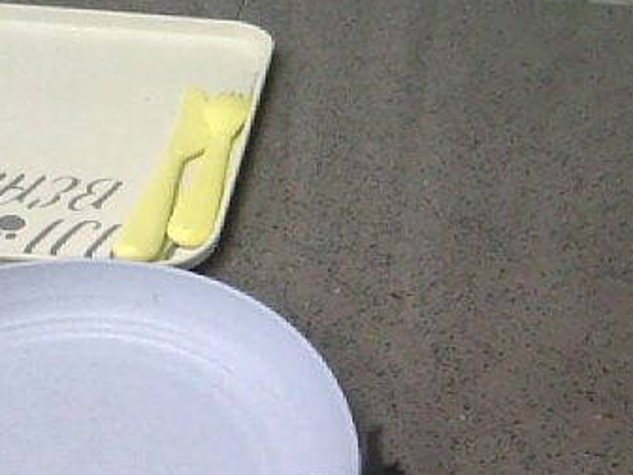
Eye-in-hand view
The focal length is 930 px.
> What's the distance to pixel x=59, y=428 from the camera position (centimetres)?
37.0 cm.
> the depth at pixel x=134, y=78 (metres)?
0.595 m.
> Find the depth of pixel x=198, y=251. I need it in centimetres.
43.9 cm.
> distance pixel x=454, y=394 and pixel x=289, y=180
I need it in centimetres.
17.6 cm.
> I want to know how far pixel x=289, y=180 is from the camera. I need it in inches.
20.2 in.
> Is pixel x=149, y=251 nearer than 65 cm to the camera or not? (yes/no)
Yes.
